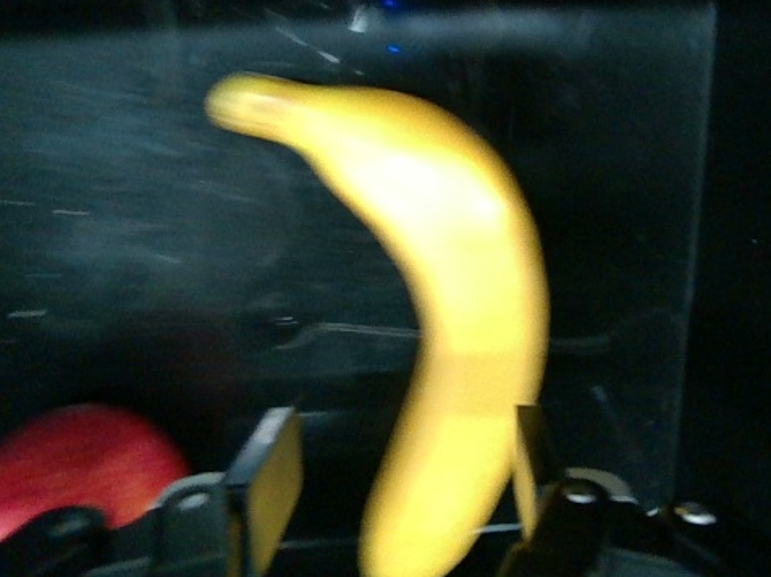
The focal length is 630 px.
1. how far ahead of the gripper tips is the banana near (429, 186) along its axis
1.1 centimetres
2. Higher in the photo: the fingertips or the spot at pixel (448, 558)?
the fingertips
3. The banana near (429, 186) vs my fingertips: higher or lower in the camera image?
higher
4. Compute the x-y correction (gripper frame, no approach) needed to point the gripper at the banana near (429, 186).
right 0.6 centimetres; up 6.5 centimetres
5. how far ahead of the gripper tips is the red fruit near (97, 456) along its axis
3.2 centimetres
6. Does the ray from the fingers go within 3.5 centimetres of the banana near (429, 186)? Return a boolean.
false
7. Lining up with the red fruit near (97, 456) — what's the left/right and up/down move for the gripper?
left 10.1 centimetres; down 2.2 centimetres
